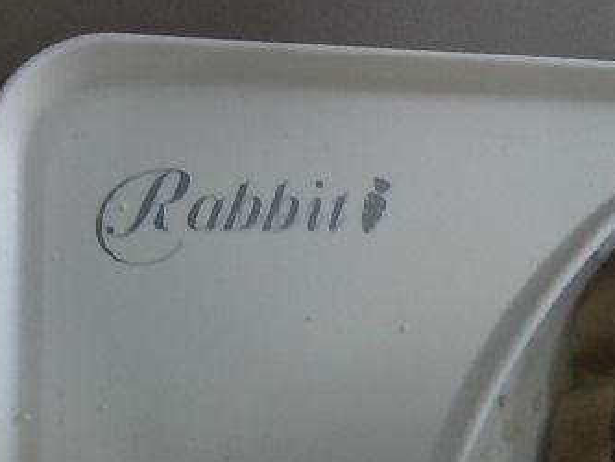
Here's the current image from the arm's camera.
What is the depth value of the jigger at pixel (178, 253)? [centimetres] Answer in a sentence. The camera can't see the jigger from here.
